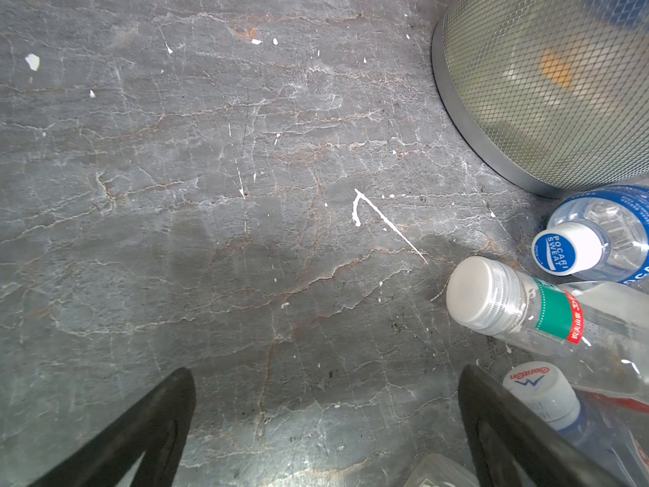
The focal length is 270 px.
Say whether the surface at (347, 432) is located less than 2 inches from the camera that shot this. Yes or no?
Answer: no
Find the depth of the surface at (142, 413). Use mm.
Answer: around 75 millimeters
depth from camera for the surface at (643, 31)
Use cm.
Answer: around 12.8 centimeters
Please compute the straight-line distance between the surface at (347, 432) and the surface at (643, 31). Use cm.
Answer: around 24.4 centimeters
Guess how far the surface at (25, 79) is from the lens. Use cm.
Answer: around 15.0 centimeters
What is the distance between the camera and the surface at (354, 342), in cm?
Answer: around 16.5 centimeters
